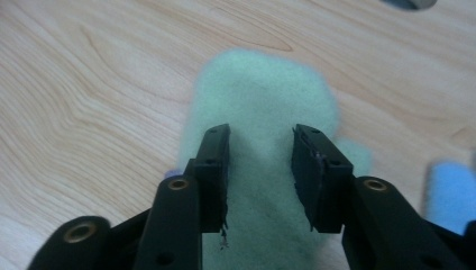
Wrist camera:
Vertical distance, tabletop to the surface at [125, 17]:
0.0 in
